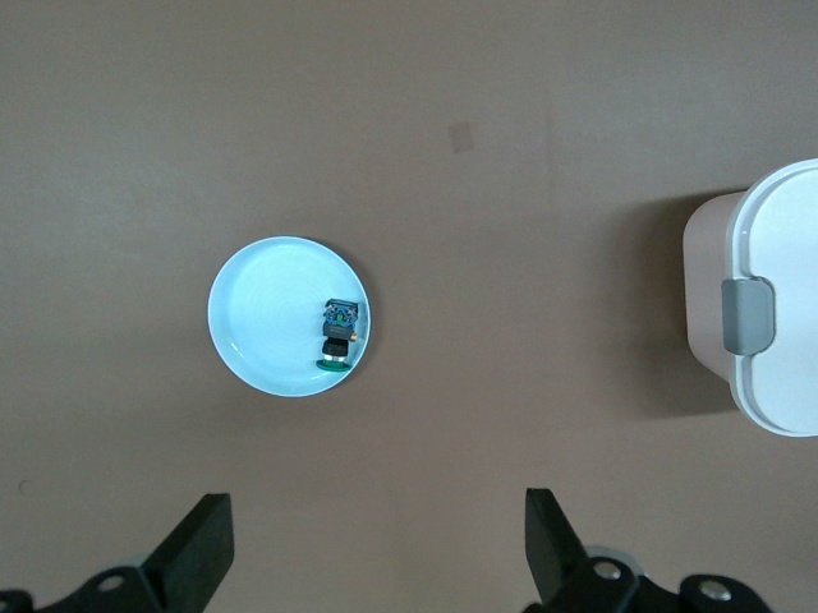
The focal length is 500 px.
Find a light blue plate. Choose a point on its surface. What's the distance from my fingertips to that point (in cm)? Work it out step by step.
Where the fingertips would meet: pixel (381, 499), depth ≈ 16.4 cm
Light blue plate: pixel (271, 293), depth ≈ 56.9 cm
Forward = object depth − fingertip depth = 56.9 − 16.4 = 40.5 cm
Right of the fingertips ≈ -15.2 cm
Down from the fingertips ≈ -8.4 cm
Distance = √(forward² + right² + down²) = √(40.5² + (-15.2)² + (-8.4)²) = 44.1 cm
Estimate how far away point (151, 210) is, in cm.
55.7
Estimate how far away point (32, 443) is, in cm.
61.2
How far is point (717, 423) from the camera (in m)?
0.584
